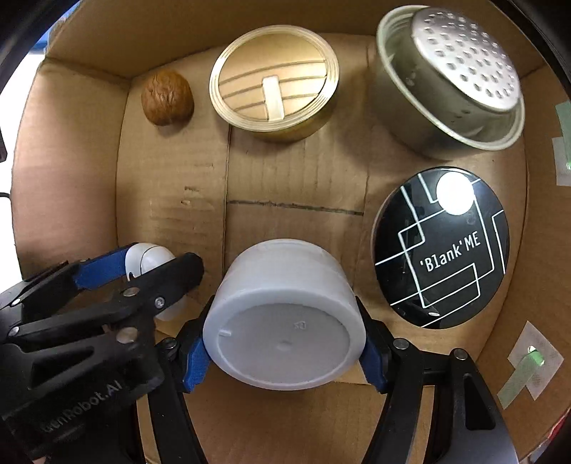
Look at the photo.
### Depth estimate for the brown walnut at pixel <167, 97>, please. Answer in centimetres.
Roughly 9.4 centimetres from the viewpoint.

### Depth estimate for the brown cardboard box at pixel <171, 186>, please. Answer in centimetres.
Roughly 13.4 centimetres from the viewpoint.

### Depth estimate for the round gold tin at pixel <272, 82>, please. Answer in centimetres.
Roughly 7.9 centimetres from the viewpoint.

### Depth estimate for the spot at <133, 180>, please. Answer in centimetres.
Roughly 14.3 centimetres from the viewpoint.

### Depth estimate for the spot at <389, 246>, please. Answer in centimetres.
Roughly 8.3 centimetres from the viewpoint.

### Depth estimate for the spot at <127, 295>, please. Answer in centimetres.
Roughly 6.9 centimetres from the viewpoint.

